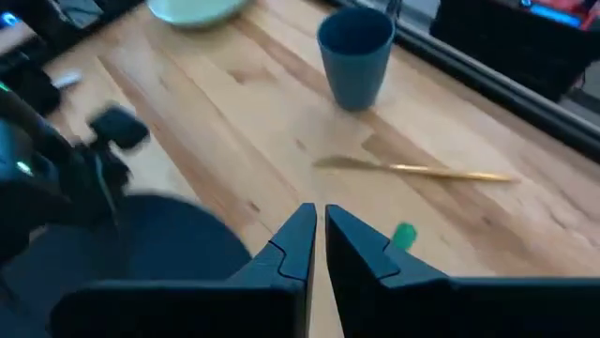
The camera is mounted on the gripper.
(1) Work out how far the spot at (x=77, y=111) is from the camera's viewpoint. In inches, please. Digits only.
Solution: 18.7
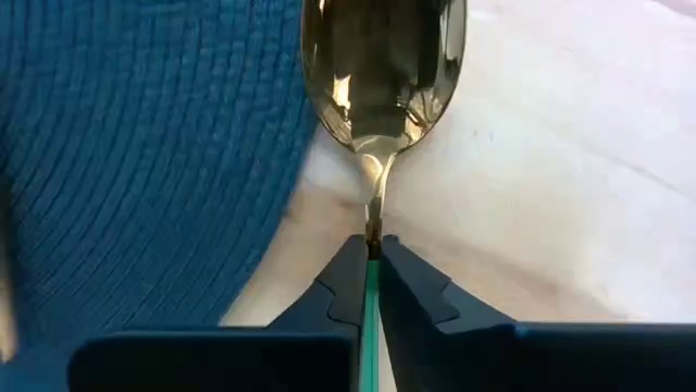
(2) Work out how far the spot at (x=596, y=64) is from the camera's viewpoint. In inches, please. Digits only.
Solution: 4.0
